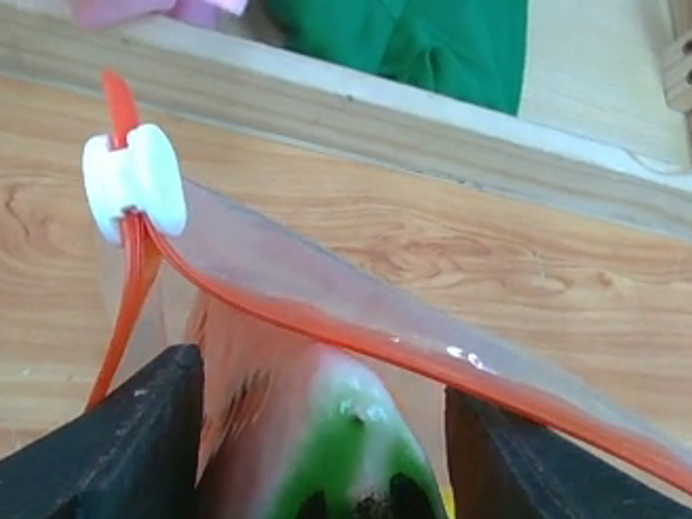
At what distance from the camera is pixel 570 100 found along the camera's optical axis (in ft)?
1.70

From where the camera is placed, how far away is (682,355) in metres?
0.49

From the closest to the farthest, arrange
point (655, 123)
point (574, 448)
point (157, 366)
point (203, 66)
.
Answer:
point (574, 448) → point (157, 366) → point (203, 66) → point (655, 123)

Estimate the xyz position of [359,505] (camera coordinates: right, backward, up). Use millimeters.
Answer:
(2, -118, -35)

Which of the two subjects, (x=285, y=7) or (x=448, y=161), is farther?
(x=448, y=161)

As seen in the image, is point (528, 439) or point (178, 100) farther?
point (178, 100)

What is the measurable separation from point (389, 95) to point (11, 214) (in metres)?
0.18

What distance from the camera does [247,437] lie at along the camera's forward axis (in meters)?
0.13

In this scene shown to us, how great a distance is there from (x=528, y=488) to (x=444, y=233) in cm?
35.7

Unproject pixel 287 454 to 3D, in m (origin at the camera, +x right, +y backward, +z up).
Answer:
(-0.009, -0.121, -0.029)

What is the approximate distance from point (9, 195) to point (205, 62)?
0.333 ft

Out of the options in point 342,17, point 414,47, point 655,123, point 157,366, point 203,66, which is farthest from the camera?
point 655,123

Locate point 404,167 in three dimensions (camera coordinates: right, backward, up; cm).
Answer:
(3.1, -44.2, 4.9)

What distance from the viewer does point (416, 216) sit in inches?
17.34

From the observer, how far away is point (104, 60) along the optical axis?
1.170 feet

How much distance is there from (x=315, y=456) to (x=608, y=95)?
47.1cm

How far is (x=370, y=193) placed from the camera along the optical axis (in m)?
0.43

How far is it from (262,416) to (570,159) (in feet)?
1.11

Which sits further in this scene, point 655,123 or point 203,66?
point 655,123

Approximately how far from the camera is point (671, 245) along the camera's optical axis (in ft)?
1.71

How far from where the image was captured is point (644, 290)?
49.7cm

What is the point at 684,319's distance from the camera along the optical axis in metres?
0.51

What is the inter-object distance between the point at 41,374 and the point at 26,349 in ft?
0.04
